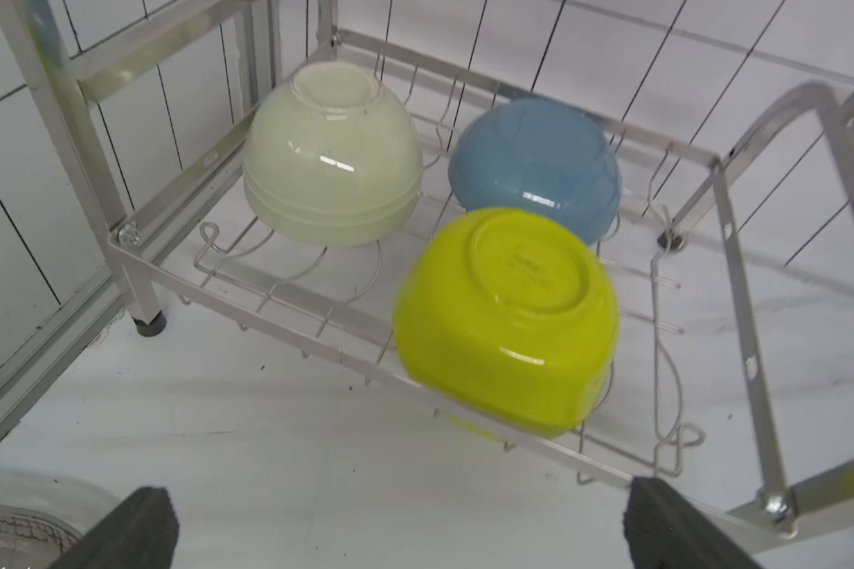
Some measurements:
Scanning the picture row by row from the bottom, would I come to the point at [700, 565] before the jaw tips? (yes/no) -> yes
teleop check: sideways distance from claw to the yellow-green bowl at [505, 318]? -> 5.6 cm to the right
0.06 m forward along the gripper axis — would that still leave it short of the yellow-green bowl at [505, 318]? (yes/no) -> yes
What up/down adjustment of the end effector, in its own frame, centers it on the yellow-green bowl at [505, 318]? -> 2.8 cm down
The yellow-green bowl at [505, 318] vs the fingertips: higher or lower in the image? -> higher
